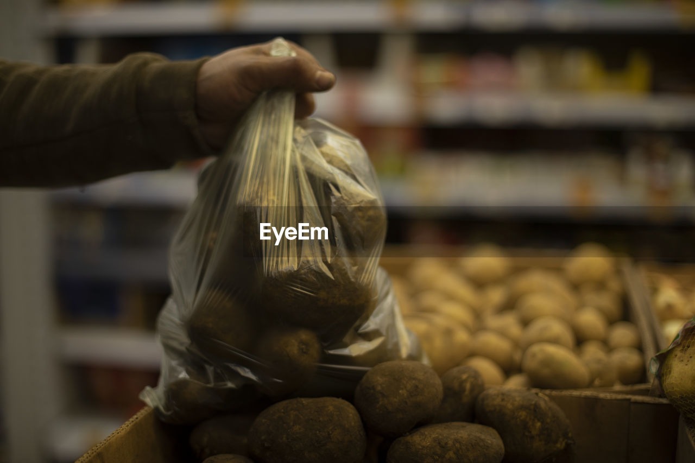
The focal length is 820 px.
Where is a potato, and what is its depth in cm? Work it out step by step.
Location: (317, 297)
Endpoints: (259, 290), (374, 304)
Size in pixels = √((374 - 259)² + (304 - 290)²) = 116 px
True size ≈ 10.4 cm
Depth = focal length · true size / size in pixels = 820 · 10.4 / 116 = 73.5 cm
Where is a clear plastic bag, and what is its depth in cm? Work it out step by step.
Location: (277, 278)
Endpoints: (238, 406), (288, 47)
Size in pixels = √((288 - 238)² + (406 - 47)²) = 362 px
True size ≈ 33.4 cm
Depth = focal length · true size / size in pixels = 820 · 33.4 / 362 = 75.7 cm
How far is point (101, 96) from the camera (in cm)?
84.5
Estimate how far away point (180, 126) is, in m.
0.845
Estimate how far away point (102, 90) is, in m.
0.844
